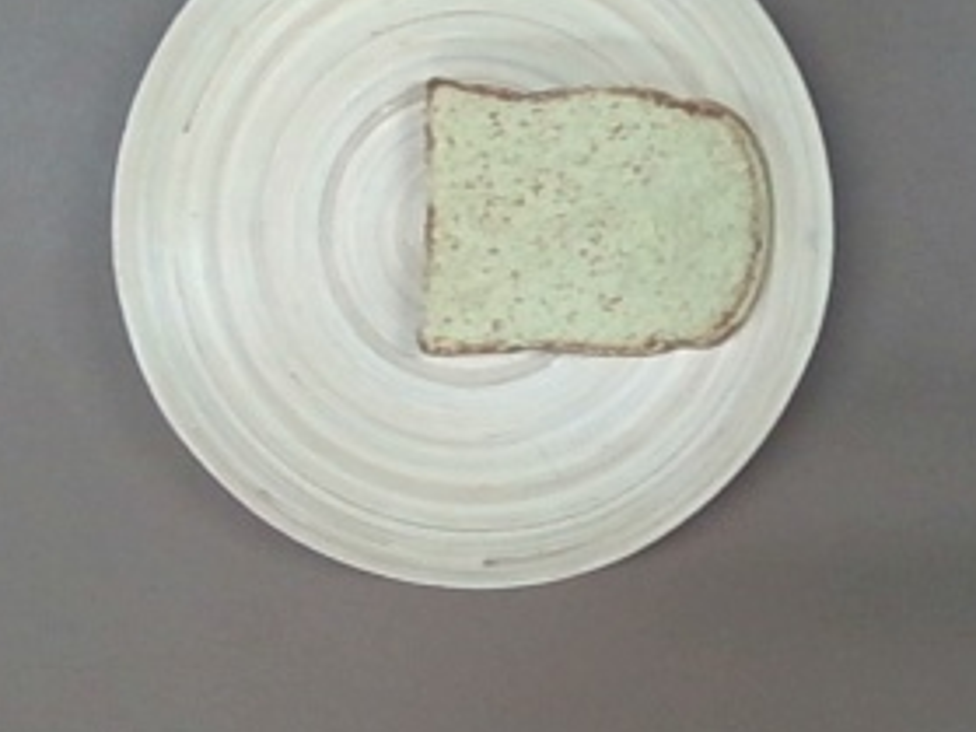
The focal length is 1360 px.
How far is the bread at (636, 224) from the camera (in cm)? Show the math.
True span ≈ 14.2 cm
Opposite edges: (428, 218), (767, 228)
Apparent span = sqrt((767 - 428)^2 + (228 - 218)^2) = 339 px
Distance = focal length * true span / apparent span = 1360 * 14.2 / 339 = 57.0 cm
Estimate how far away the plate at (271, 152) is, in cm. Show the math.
True span ≈ 30.2 cm
Opposite edges: (113, 224), (830, 224)
Apparent span = 830 - 113 = 717 px
Distance = focal length * true span / apparent span = 1360 * 30.2 / 717 = 57.3 cm
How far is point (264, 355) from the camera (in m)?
0.603
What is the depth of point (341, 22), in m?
0.577
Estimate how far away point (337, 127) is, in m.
0.592
